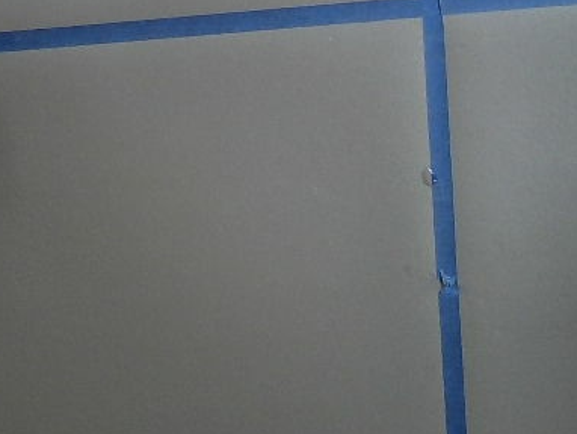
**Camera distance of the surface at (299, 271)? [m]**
It's 0.348 m away.

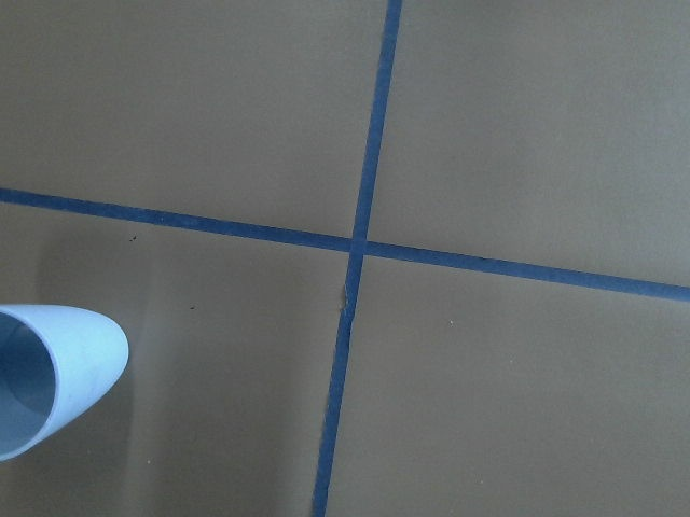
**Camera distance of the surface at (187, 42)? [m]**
It's 0.360 m away.

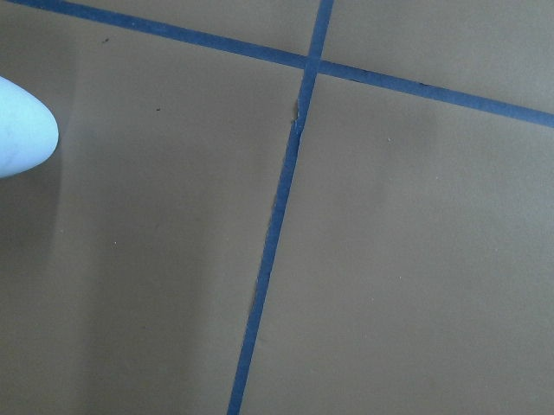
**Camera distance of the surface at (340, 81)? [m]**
It's 0.316 m away.

